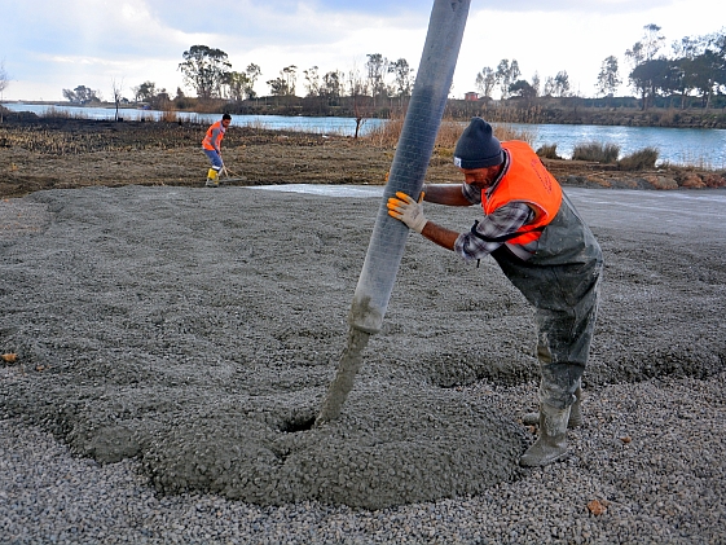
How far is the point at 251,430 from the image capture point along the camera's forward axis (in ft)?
7.87

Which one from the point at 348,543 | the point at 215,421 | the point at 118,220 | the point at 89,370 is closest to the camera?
the point at 348,543

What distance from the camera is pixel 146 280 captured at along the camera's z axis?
15.3 ft

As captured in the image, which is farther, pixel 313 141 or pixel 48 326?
pixel 313 141

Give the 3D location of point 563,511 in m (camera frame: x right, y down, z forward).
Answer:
(0.74, 0.88, 2.12)

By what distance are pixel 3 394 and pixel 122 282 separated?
6.00 feet

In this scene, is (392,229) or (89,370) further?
(89,370)

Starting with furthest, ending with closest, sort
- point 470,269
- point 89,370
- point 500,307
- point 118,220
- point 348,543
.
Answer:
1. point 118,220
2. point 470,269
3. point 500,307
4. point 89,370
5. point 348,543

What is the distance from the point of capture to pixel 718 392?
10.2 ft

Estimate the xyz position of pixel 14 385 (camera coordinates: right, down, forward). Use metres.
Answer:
(-1.72, 0.56, 2.89)

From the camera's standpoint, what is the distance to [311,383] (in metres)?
3.05

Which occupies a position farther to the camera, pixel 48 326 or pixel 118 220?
pixel 118 220

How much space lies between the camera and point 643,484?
228 cm

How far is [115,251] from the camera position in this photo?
18.0 ft

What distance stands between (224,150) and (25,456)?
628 inches

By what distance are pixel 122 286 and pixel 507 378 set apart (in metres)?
2.98

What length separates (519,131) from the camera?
2016 cm

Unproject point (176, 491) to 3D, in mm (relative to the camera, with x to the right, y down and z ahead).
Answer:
(-689, 809, 2150)

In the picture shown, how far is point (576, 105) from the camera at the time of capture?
60028 millimetres

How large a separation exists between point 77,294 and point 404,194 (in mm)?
3060

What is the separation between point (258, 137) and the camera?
2333 centimetres

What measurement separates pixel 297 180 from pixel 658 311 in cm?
862

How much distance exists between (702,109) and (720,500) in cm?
6290
